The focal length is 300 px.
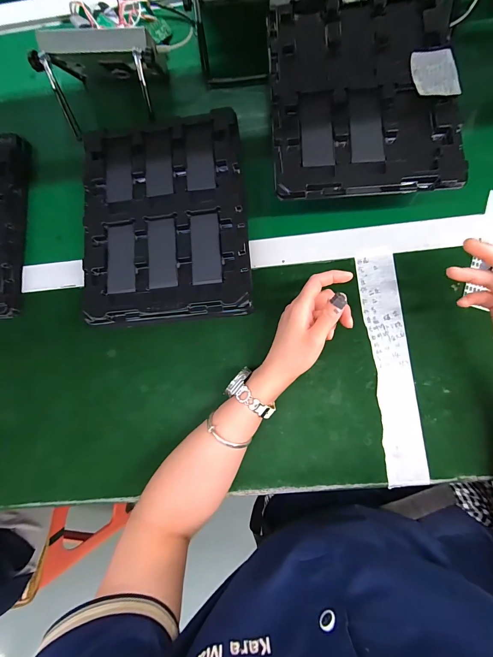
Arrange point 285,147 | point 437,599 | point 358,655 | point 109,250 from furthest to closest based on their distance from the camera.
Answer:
point 109,250 > point 285,147 > point 437,599 > point 358,655

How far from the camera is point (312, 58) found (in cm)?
37.7

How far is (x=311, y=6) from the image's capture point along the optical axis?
40.5cm

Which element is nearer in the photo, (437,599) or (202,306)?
(437,599)

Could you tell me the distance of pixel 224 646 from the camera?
20.2 centimetres

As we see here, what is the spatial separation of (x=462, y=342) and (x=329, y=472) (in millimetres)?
240

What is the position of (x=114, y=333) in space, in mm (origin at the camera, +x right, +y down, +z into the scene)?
(-187, 7, 421)

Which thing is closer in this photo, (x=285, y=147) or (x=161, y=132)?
(x=285, y=147)

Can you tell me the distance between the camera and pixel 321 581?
231mm

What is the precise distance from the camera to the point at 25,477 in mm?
413

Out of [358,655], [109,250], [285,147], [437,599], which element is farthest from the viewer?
[109,250]

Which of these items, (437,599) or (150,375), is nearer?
(437,599)

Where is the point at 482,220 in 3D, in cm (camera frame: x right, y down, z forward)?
(31.6, -14.4, 40.0)

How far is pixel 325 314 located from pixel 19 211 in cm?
47.1

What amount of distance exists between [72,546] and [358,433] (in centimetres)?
83.7

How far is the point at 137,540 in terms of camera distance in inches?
11.61

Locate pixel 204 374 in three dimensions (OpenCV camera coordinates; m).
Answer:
(-0.058, 0.064, 0.413)

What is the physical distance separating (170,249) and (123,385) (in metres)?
0.199

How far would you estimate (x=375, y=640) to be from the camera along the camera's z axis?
0.185 meters

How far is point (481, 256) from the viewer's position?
0.994ft

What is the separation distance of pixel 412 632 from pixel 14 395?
0.510 metres

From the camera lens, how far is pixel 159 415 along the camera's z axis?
411 millimetres

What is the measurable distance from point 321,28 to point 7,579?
1.010m
